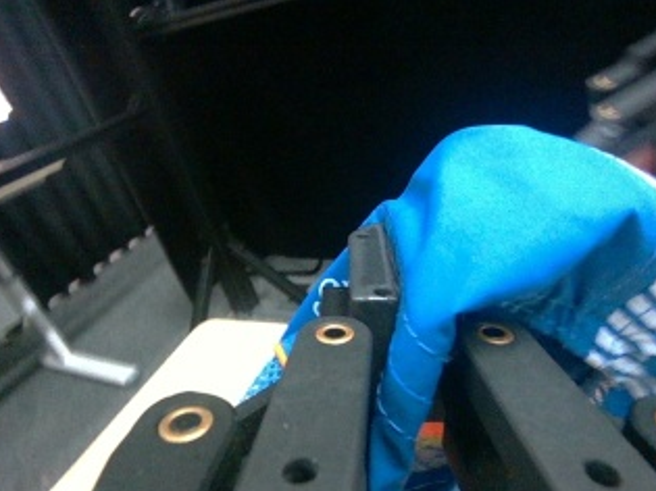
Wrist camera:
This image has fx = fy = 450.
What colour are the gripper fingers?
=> The gripper fingers are black.
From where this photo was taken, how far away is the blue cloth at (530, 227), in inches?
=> 3
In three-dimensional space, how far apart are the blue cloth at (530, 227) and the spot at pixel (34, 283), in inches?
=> 93
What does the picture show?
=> Black gripper fingers are holding a piece of bright blue fabric above a pale surface, with dark curtains and metal frames in the background.
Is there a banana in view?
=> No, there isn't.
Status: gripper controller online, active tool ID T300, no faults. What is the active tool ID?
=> T300
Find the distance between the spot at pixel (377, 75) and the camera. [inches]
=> 47
